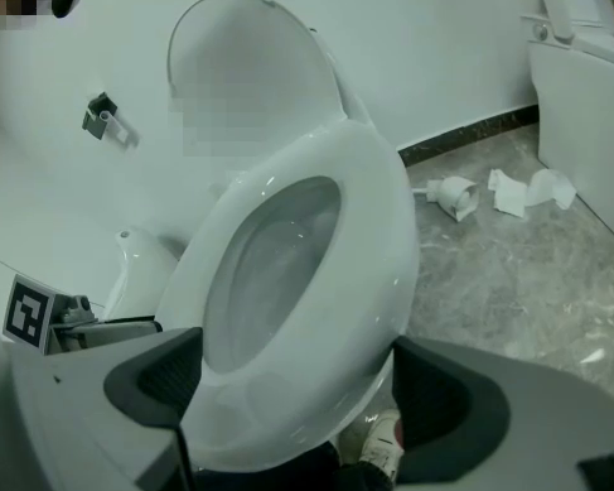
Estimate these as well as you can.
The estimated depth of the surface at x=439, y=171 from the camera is 25.7 inches.
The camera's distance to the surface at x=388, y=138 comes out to 26.2 inches.
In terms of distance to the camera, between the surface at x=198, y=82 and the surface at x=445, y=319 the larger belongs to the surface at x=445, y=319.
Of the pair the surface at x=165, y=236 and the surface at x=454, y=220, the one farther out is the surface at x=165, y=236.
